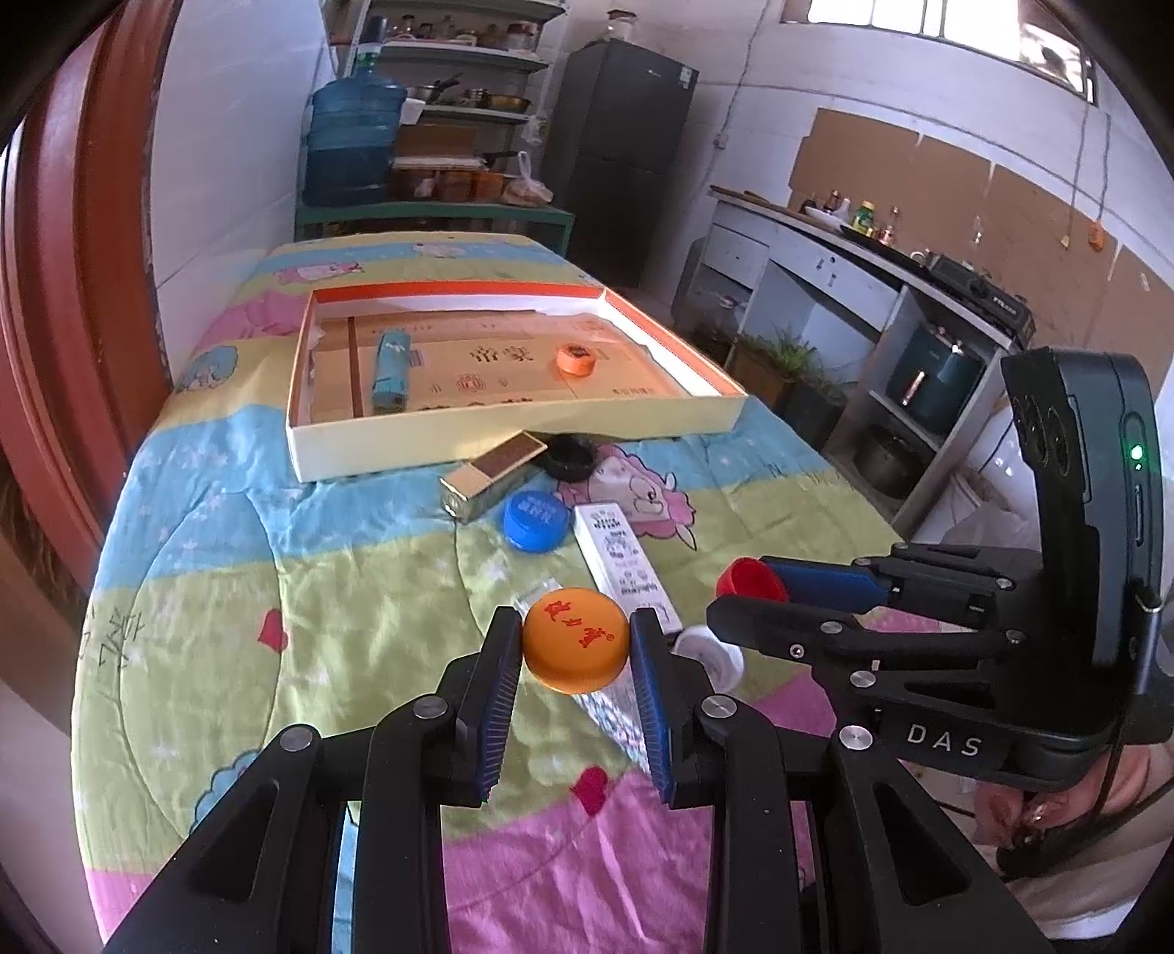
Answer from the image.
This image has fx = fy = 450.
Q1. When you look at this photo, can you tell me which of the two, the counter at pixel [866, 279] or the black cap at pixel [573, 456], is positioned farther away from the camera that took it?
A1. counter

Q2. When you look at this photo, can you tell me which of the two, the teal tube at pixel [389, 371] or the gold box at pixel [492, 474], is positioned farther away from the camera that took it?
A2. teal tube

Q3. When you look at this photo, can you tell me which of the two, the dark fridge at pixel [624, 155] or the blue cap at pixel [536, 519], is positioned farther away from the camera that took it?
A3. dark fridge

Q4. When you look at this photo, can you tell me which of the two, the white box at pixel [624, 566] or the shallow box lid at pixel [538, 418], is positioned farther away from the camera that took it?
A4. shallow box lid

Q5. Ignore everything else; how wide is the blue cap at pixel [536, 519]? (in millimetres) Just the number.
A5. 31

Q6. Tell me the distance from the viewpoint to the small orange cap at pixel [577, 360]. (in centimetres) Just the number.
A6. 32.5

